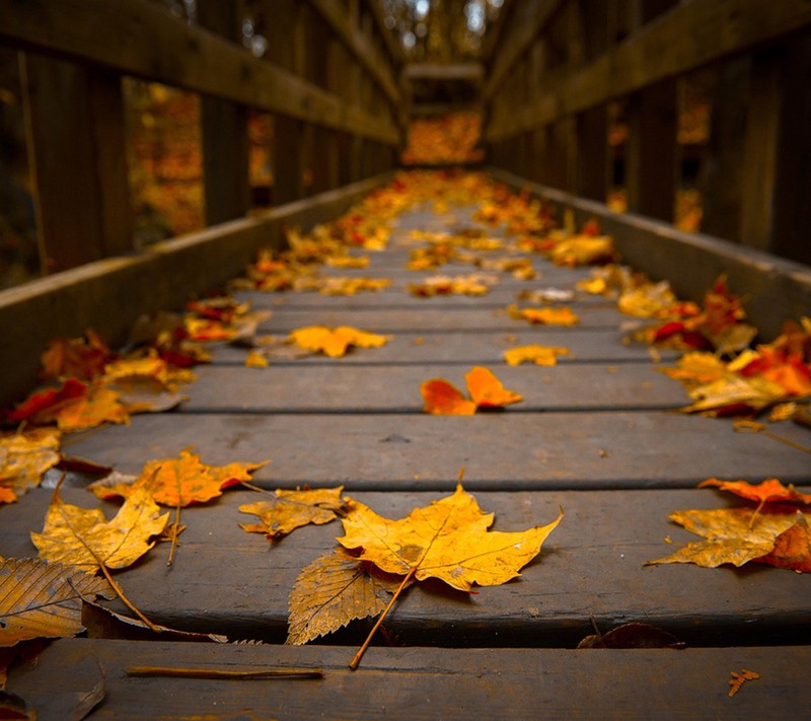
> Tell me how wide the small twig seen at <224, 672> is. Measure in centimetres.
around 0.4 cm
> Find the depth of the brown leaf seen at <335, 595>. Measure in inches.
around 26.4 in
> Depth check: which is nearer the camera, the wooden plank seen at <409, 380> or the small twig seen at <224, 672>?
the small twig
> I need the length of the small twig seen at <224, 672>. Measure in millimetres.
around 98 mm
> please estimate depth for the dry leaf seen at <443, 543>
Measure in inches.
around 28.4 in
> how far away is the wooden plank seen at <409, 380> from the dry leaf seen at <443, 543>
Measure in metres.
around 0.398 m
